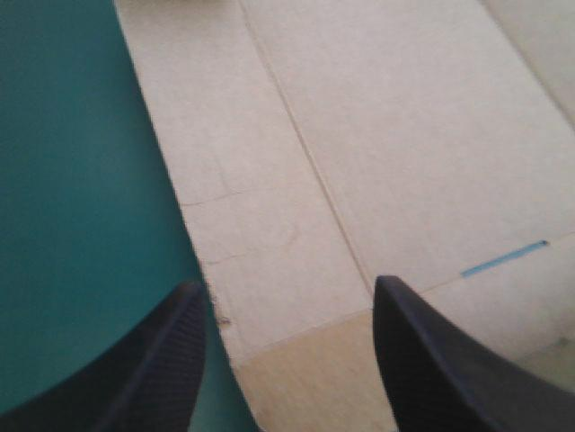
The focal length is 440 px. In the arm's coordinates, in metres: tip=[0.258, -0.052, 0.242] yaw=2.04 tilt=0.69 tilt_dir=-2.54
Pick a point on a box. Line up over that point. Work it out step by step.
Box: pixel (359, 134)
Where the gripper would land: (317, 326)
Offset right in the picture ≈ 0.038 m
Offset up in the picture ≈ 0.134 m
Picture right, in the arm's axes = (cos(yaw), sin(yaw)) = (cos(2.04), sin(2.04)) = (-0.452, 0.892)
Picture up, in the arm's axes = (-sin(yaw), cos(yaw)) = (-0.892, -0.452)
Move = offset right * picture right + offset up * picture up = 0.038 * (-0.452, 0.892) + 0.134 * (-0.892, -0.452) = (-0.137, -0.027) m
Target = tip + move = (0.258, -0.052) + (-0.137, -0.027) = (0.121, -0.079) m
Distance to move = sqrt((-0.137)^2 + (-0.027)^2) = 0.140 m
Already lined up (within 0.02 m)? 0.140 >= 0.02, so no
